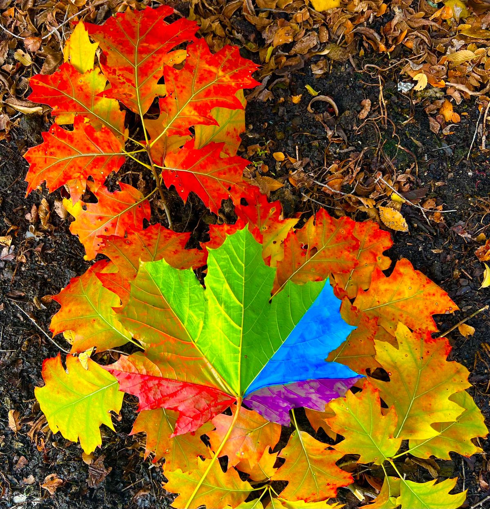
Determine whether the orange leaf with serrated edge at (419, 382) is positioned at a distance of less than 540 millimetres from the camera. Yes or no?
yes

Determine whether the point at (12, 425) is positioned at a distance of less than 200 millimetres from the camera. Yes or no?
no

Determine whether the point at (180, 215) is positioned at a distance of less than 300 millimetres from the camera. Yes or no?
no

